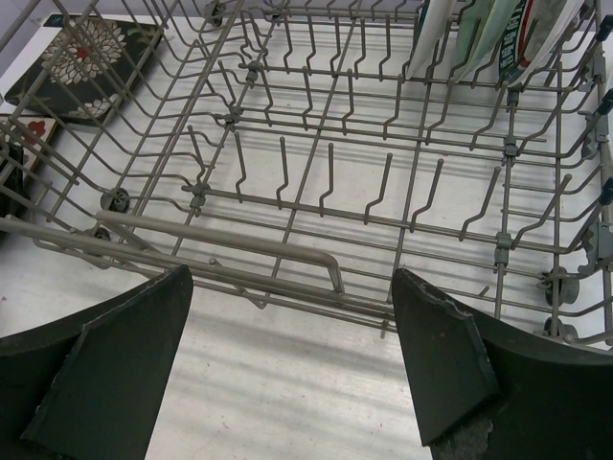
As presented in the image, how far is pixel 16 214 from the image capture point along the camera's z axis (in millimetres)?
435

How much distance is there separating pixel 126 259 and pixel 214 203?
0.576ft

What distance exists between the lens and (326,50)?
1.648 ft

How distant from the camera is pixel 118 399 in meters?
0.09

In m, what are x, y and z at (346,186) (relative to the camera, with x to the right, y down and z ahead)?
(0.043, -0.054, 0.412)

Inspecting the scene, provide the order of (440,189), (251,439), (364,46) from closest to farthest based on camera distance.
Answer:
(251,439), (440,189), (364,46)

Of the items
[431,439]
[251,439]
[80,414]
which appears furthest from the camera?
[251,439]

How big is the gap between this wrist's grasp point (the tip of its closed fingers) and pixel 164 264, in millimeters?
133

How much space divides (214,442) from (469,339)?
0.32 metres

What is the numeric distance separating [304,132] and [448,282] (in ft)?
0.78

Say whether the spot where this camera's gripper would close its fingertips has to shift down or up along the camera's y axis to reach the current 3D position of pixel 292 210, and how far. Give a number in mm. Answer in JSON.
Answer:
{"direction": "up", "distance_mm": 43}

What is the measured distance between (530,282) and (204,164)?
370 mm

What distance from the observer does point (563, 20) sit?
283 mm

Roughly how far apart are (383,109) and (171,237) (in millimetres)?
288

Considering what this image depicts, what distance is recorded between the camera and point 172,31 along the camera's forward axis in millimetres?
588

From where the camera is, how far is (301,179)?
0.42 m

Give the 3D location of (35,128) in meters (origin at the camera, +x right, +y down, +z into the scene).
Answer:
(-0.380, -0.149, 0.520)

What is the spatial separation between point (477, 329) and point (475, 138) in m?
0.36

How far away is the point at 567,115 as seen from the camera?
381 millimetres

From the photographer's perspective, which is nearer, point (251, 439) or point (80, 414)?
point (80, 414)

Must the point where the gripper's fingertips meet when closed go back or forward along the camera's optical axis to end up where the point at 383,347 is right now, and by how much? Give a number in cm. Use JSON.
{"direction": "forward", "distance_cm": 19.4}

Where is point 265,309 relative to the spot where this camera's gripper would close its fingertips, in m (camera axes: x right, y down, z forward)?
(-0.035, 0.057, 0.227)

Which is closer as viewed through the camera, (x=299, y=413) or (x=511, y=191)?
(x=299, y=413)

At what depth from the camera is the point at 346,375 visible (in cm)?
33.8

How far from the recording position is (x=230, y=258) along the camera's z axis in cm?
40.2

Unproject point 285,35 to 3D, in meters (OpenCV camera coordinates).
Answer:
(-0.029, -0.278, 0.520)

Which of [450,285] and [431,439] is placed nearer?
[431,439]
